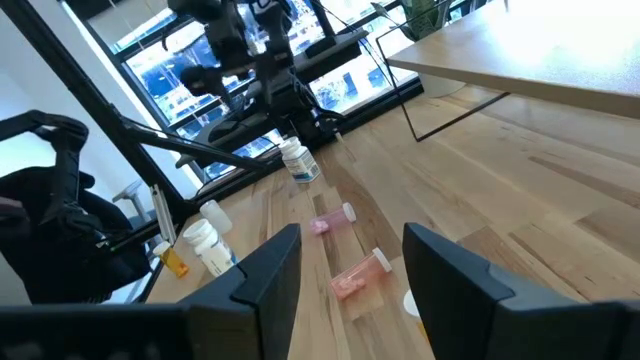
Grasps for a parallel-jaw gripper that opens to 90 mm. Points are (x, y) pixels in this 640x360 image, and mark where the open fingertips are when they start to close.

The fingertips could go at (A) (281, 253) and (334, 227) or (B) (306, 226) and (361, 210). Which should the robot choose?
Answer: B

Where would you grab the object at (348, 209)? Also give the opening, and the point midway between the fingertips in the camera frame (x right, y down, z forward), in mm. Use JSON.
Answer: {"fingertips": [[307, 227], [361, 211]], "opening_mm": 85, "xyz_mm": [8, 54, 455]}

